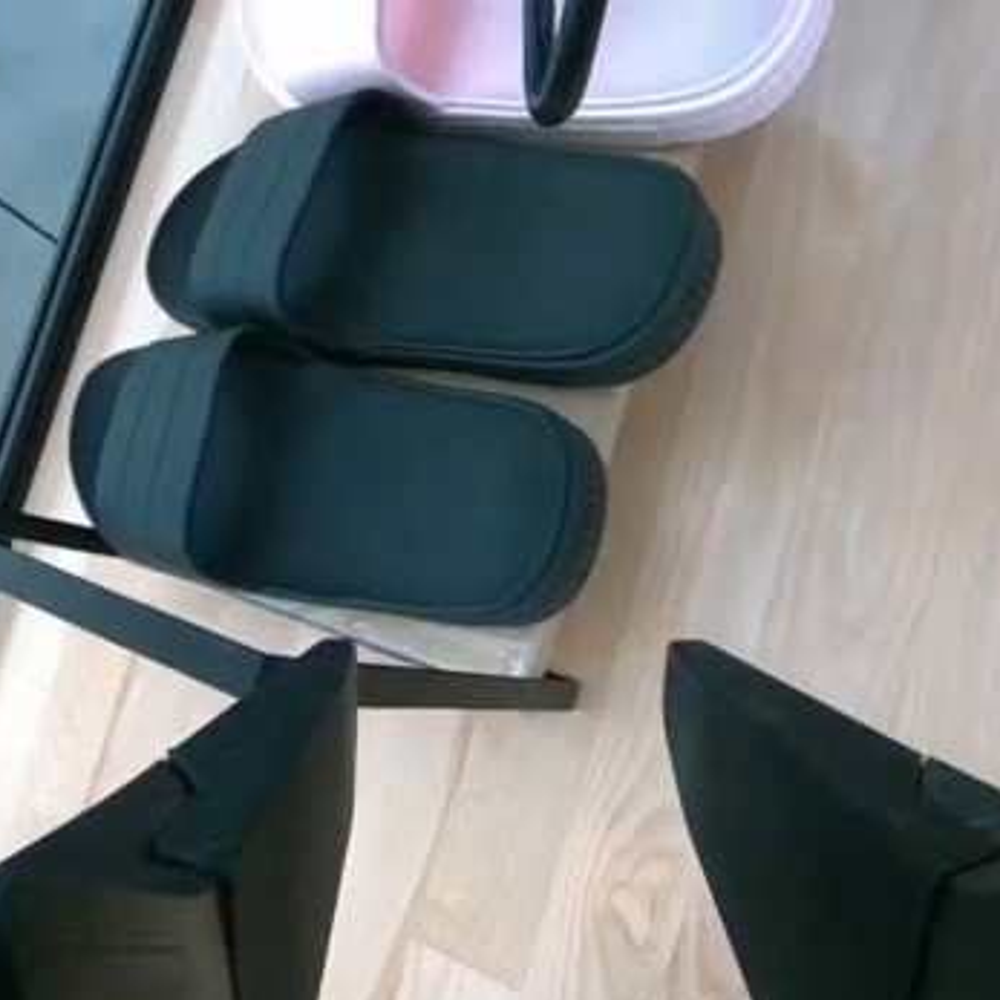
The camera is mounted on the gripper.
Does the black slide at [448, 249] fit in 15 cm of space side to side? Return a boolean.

true

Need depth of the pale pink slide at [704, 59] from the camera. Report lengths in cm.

roughly 29.0 cm

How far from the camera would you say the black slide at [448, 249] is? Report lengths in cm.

roughly 32.3 cm

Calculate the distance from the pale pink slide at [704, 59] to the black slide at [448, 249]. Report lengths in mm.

roughly 100 mm

